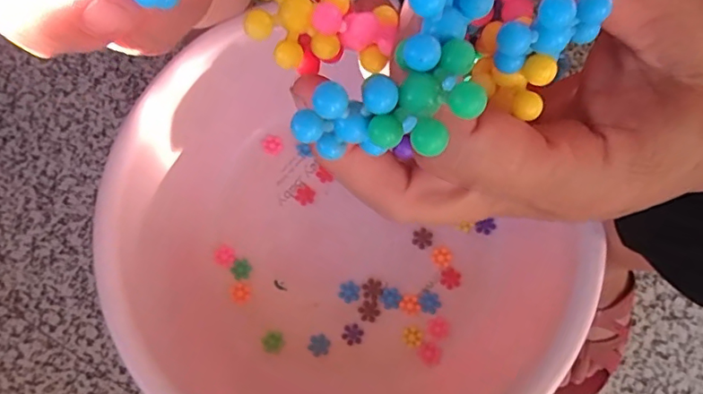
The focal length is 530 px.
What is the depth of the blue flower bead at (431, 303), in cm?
65.1
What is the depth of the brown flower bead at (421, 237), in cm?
66.9
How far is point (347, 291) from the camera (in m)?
0.660
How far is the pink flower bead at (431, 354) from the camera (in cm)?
63.5
